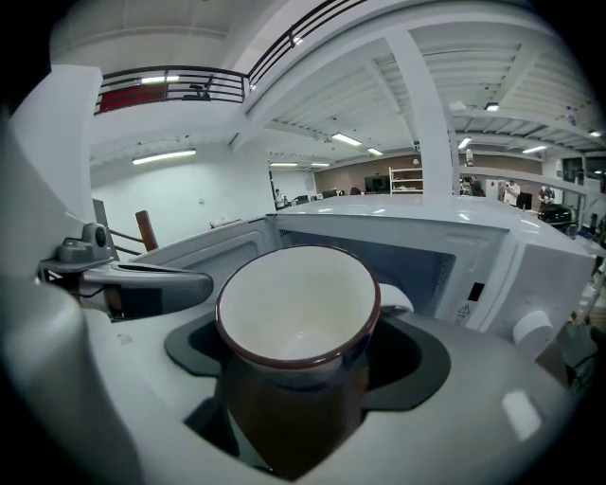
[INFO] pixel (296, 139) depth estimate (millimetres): 3347
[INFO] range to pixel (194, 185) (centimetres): 253
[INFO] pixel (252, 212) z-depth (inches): 139
